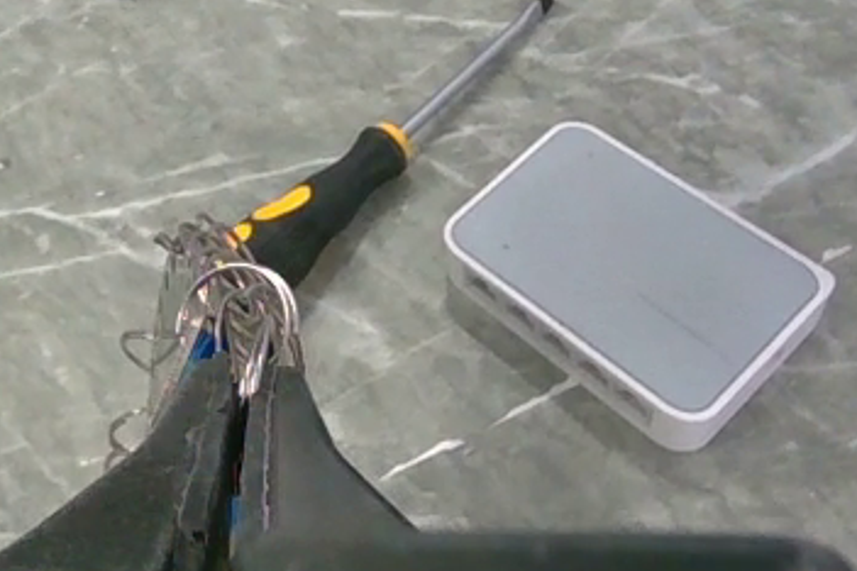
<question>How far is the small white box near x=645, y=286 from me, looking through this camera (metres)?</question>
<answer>approx. 0.325 metres</answer>
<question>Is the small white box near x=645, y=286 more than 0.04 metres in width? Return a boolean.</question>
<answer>true</answer>
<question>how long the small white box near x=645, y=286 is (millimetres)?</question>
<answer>approx. 104 millimetres</answer>
